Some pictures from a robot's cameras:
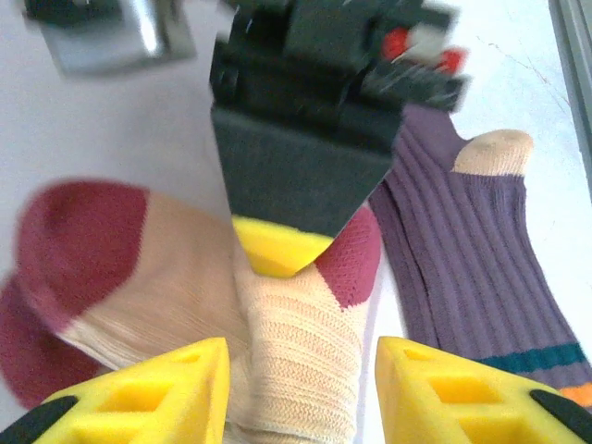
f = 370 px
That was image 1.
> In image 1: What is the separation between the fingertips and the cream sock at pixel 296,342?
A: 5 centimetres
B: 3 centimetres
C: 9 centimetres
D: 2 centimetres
B
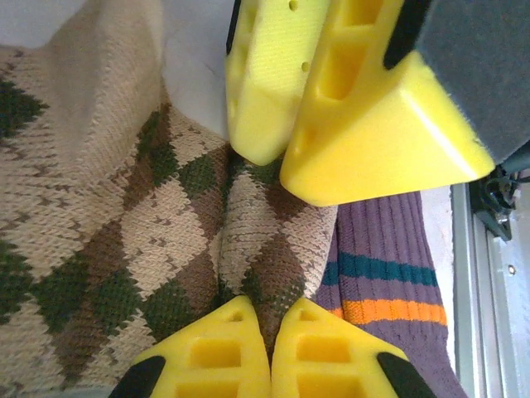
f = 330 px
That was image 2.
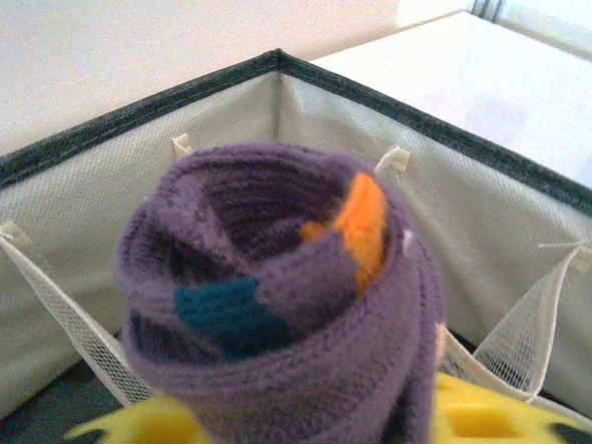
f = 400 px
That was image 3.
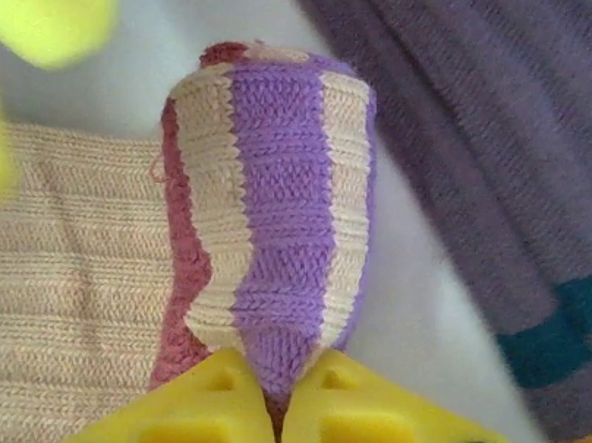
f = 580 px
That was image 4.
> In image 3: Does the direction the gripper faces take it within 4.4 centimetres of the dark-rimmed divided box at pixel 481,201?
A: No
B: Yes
A
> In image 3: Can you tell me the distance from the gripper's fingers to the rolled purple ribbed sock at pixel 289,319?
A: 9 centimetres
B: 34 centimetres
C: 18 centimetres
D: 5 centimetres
D
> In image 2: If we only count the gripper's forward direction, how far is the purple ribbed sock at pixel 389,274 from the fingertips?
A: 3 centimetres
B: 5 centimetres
B
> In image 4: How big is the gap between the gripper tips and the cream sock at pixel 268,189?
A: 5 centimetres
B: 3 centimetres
B
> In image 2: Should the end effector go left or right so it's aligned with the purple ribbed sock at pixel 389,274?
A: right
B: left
A
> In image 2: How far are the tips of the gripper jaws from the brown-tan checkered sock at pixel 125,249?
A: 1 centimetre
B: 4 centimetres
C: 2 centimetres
B
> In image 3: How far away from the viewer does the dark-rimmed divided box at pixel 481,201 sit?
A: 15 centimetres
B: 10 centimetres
A
